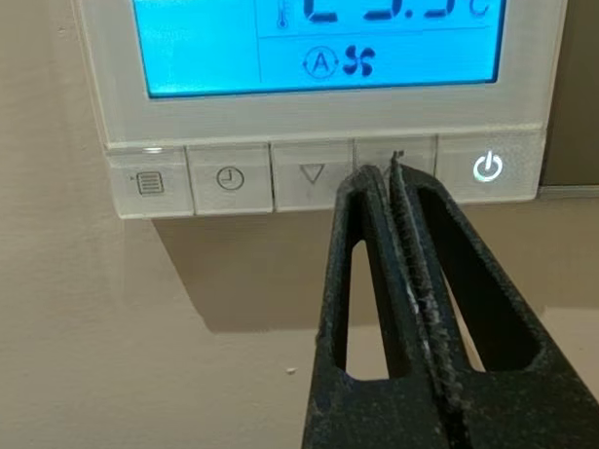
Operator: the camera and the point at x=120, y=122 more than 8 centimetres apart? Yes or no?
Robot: Yes.
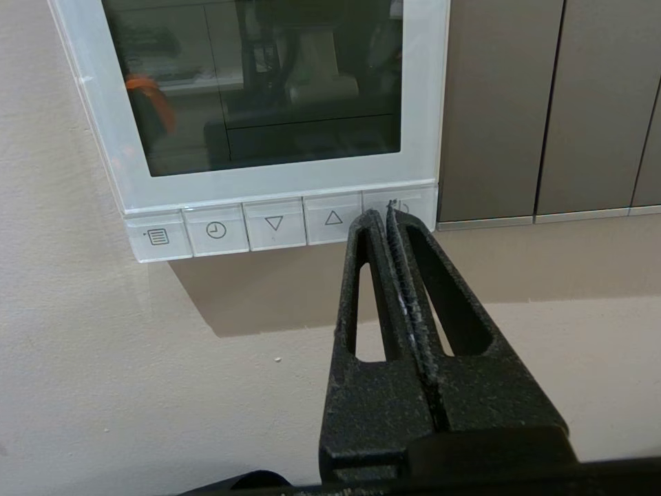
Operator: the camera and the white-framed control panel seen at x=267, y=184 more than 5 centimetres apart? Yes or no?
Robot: Yes.
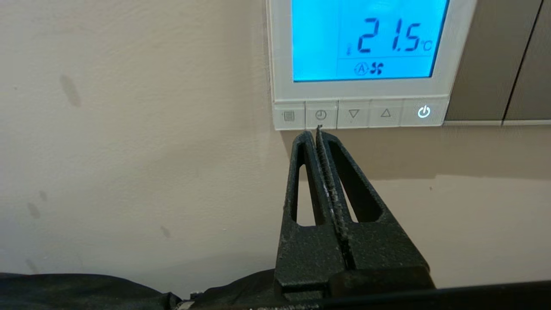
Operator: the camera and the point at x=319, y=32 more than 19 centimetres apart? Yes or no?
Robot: No.
